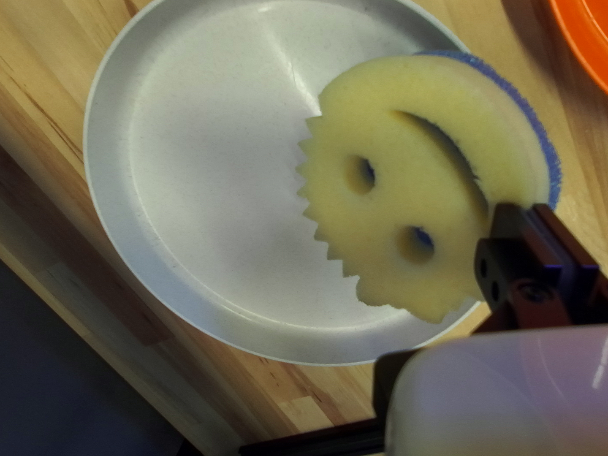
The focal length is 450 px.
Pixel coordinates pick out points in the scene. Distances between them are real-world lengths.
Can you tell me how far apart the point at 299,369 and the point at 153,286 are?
13.5 centimetres

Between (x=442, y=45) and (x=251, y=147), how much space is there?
0.121 metres

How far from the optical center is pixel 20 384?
436 mm

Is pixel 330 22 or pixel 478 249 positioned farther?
pixel 330 22

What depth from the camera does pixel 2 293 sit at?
0.409 metres

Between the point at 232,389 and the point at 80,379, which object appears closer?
the point at 232,389

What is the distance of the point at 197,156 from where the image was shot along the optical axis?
28.1cm

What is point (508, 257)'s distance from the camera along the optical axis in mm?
128

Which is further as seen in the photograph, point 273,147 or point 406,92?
point 273,147

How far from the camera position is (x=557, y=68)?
0.708 ft

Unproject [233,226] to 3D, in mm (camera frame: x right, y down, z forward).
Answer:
(-46, -1, 303)

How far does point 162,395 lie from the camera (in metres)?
0.422

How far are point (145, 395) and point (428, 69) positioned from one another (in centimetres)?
40.0

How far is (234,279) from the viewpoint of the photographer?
327 mm

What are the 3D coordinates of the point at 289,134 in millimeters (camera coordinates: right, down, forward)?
(-8, -53, 262)

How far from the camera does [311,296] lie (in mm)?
321

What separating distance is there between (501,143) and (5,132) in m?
0.306

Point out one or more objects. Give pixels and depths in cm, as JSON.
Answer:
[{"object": "pale plate", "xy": [213, 169], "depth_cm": 28.4}, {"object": "sponge", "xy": [417, 186], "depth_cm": 15.3}]
